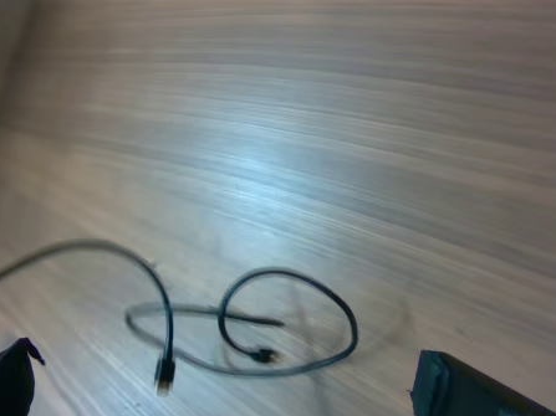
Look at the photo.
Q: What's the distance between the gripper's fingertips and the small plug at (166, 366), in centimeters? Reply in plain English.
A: Close to 43.4 cm.
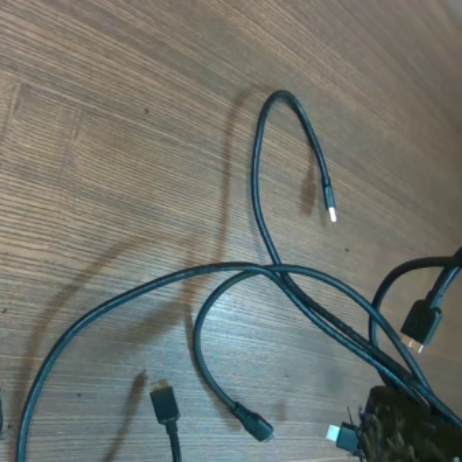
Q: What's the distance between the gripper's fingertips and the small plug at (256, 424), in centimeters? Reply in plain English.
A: Close to 27.9 cm.
